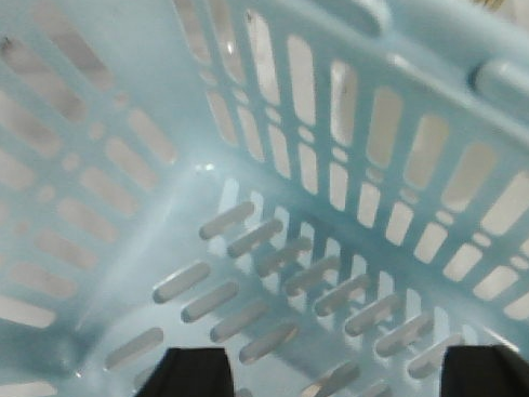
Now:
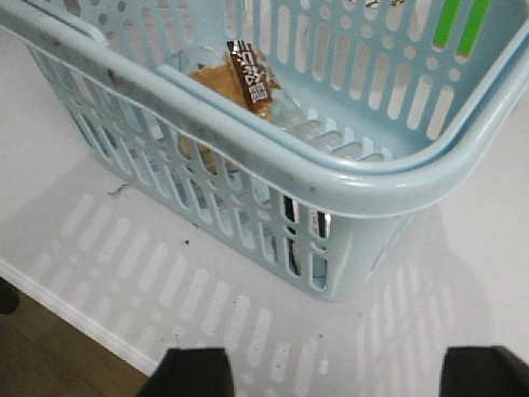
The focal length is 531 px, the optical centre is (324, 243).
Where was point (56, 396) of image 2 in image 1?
hidden
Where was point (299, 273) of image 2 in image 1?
out of view
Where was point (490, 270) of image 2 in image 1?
out of view
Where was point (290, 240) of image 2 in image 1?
out of view
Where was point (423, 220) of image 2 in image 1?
out of view
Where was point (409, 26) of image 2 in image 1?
[523, 245]
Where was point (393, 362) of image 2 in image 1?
out of view
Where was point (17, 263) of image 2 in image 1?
out of view
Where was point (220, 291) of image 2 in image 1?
out of view
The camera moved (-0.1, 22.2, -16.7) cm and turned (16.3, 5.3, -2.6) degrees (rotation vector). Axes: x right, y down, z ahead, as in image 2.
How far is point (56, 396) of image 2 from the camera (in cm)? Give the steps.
In image 1: hidden, so can't triangulate
Estimated depth ≈ 107.0 cm
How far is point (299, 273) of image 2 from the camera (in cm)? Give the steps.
In image 1: out of view, so can't triangulate
Estimated depth ≈ 37.1 cm
